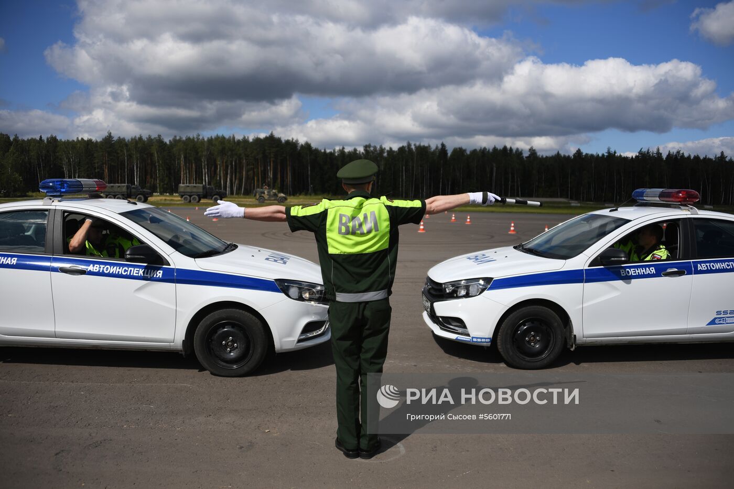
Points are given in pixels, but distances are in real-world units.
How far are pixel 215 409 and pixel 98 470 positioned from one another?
1.11 meters

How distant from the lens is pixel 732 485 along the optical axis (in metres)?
3.30

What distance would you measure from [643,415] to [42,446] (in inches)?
182

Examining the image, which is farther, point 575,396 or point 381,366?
point 575,396

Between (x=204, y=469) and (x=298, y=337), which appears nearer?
(x=204, y=469)

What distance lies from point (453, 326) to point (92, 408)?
3.45m

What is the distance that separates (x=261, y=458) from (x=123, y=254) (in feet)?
10.4

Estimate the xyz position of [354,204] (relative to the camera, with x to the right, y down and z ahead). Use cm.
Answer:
(-8, -27, 354)

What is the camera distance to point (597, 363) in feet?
18.7

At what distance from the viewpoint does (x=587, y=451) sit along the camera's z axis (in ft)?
12.3

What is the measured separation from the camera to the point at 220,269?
5219 millimetres

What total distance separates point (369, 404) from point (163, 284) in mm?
2606

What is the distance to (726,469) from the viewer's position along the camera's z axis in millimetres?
3510

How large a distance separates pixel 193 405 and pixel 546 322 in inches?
138

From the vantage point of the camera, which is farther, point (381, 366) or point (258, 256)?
point (258, 256)

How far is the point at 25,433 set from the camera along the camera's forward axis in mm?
3975

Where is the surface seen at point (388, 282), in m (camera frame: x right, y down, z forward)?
(0.15, 0.25, 3.58)

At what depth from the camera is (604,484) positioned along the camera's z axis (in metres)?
3.31

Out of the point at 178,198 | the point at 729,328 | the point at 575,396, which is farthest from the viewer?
the point at 178,198

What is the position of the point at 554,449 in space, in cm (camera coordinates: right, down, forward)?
(134, 146, 379)

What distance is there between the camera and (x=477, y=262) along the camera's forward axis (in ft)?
20.3

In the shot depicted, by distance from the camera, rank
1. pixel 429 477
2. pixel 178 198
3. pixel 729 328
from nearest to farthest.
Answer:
pixel 429 477, pixel 729 328, pixel 178 198

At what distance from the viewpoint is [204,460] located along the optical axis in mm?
3588
